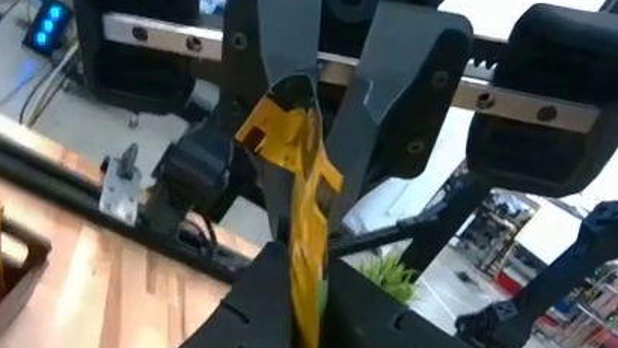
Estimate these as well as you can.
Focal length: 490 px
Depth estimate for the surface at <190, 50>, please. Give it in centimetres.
17.1 centimetres.
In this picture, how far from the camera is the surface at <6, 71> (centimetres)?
307.2 centimetres.
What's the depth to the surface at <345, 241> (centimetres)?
70.9 centimetres.
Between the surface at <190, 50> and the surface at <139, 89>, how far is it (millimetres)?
33 millimetres.
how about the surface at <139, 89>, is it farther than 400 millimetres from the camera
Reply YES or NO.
NO.
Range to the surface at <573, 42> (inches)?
6.1 inches.
